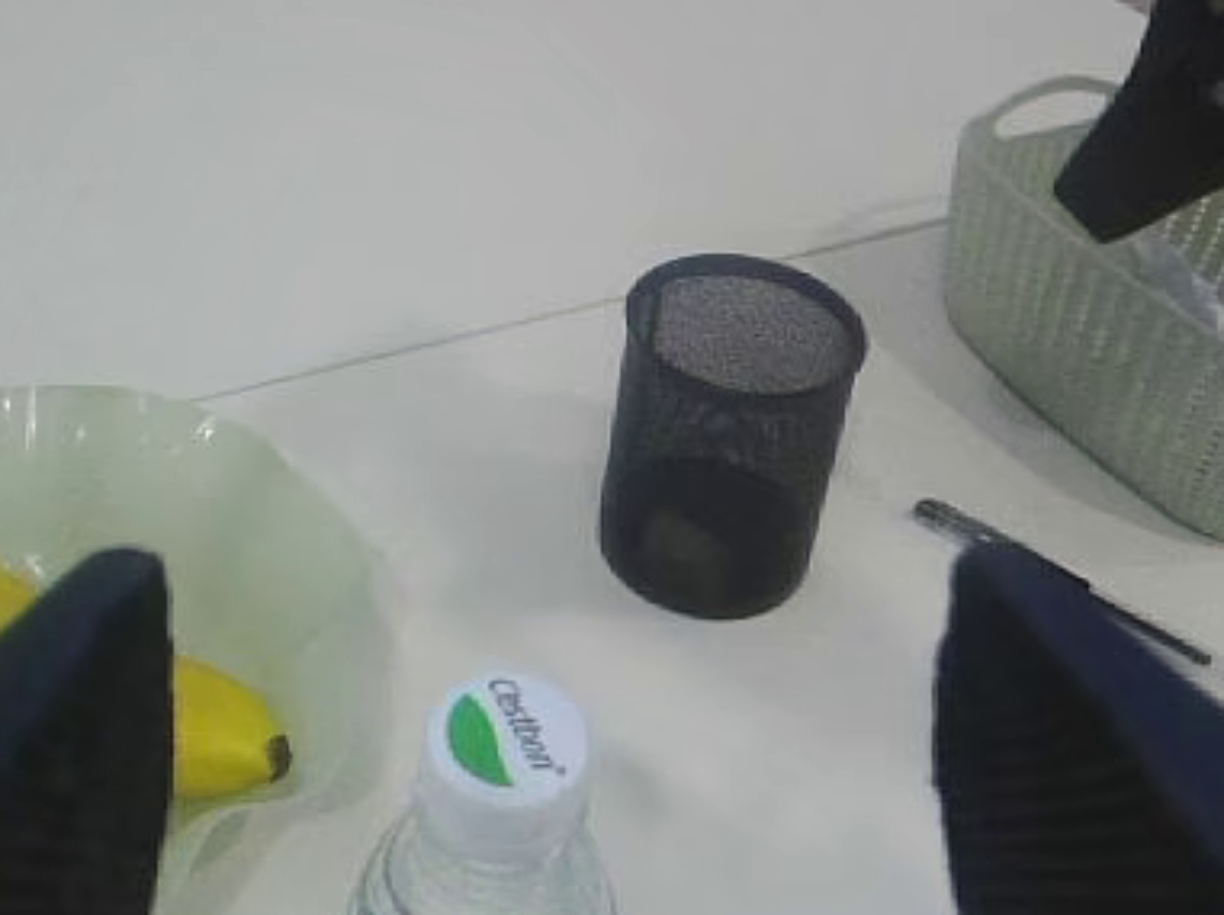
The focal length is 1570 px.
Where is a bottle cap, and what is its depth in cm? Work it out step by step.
Location: (505, 743)
Endpoints: (422, 767), (586, 767)
Span in pixels = 586 - 422 = 164 px
True span ≈ 3.0 cm
Distance from the camera = focal length × true span / span in pixels = 1570 × 3.0 / 164 = 28.7 cm
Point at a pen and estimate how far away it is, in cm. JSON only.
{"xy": [933, 512], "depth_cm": 61.9}
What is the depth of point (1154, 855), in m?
0.083
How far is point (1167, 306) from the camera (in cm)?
58.9
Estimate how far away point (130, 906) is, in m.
0.109
